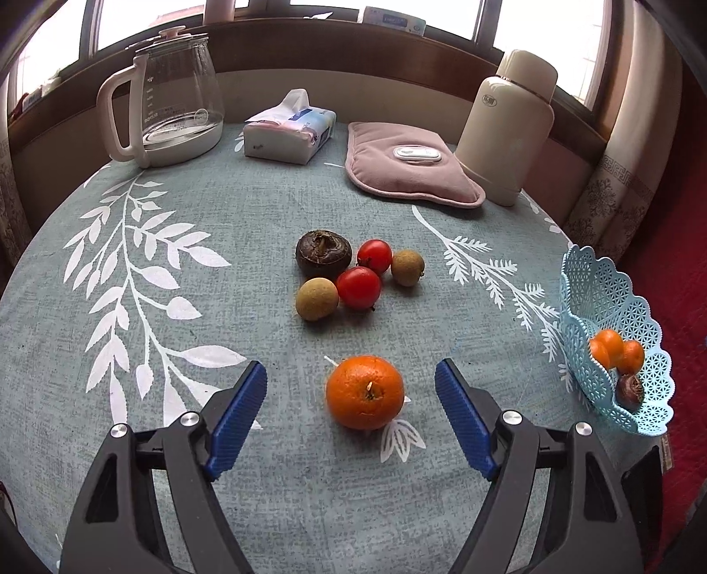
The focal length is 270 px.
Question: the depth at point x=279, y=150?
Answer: 30.3 cm

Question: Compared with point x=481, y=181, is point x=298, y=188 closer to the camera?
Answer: Yep

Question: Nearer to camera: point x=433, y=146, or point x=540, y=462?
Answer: Point x=540, y=462

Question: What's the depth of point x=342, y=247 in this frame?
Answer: 19.6 cm

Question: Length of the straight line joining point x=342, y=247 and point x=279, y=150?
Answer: 20.0 cm

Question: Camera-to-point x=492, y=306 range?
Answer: 21.0 cm

